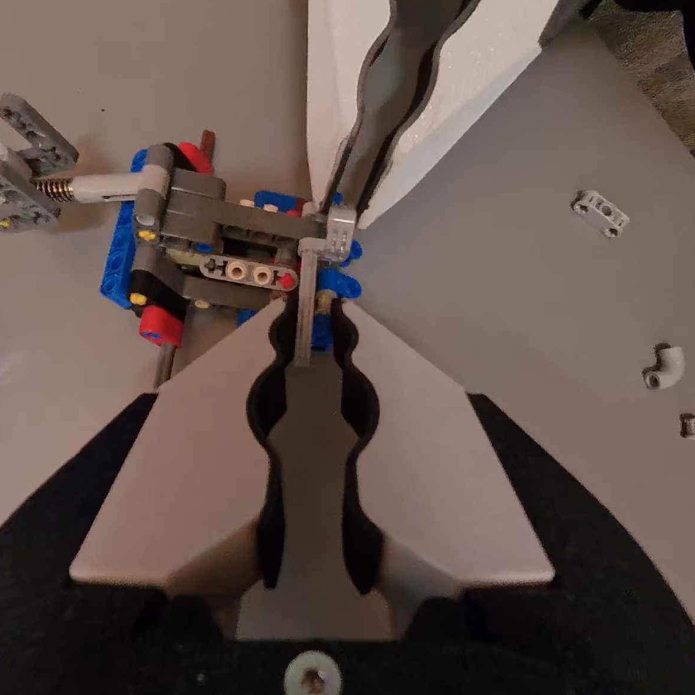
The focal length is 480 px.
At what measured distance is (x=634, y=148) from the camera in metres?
0.229

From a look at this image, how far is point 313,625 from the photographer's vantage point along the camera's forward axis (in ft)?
0.522

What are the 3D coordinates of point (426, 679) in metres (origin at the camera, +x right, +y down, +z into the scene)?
(0.008, 0.035, 0.050)

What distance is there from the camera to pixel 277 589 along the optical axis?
159 millimetres

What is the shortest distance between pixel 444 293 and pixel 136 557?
0.508 ft

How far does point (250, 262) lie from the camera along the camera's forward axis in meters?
0.145

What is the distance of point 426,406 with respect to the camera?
0.312ft

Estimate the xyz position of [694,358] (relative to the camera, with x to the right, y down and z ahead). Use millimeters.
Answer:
(146, 5, 214)

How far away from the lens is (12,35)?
174 mm

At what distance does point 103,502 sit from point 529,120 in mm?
226

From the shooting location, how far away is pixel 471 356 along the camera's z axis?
0.628 feet

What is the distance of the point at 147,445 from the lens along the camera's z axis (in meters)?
0.082

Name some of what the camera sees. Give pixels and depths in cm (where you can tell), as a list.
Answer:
- thin grey rod (305,315)
- tabletop (518,278): 20.3 cm
- pale grey connector (337,230): 14.3 cm

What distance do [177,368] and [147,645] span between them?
12.0 centimetres
